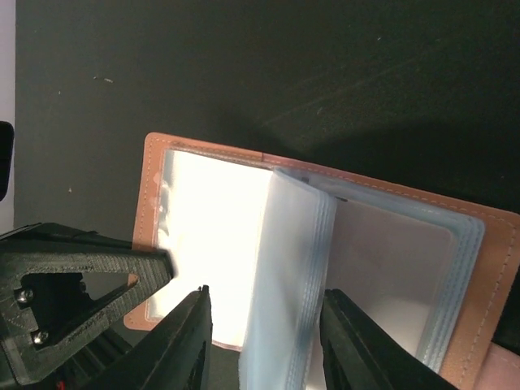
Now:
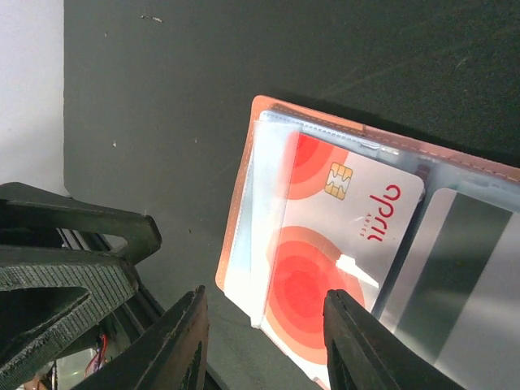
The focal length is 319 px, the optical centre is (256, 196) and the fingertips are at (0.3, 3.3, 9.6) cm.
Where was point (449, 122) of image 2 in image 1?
[315, 147]
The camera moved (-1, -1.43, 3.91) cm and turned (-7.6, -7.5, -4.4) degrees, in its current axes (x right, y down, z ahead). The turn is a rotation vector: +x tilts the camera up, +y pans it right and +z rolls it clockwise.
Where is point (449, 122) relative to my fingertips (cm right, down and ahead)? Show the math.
Match in image 1: (315, 147)
Lens distortion: small
With the camera's turn undone = (315, 147) rotated by (7.6, 7.5, 4.4) degrees = (368, 107)
Shift in x = 368 - 449 = -81 px
Pixels from centre = 368 - 256 = 112 px
Depth = (focal length * move right - pixels from centre * move ahead) / shift = (319 * (-1) - 112 * 3.91) / (-81) = (-319 - 437.92) / (-81) = -756.92 / (-81) = 9.3 cm
Right of the camera = (x - centre x) * depth / focal length = (449 - 256) * 9.3 / 319 = 5.6 cm
Down from the camera = (y - centre y) * depth / focal length = (122 - 196) * 9.3 / 319 = -2.2 cm
From the fingertips = (right, down, depth) - fingertips = (5.6, -2.2, 9.3) - (0.3, 3.3, 9.6) = (5.3, -5.5, -0.3) cm
Between the fingers? no
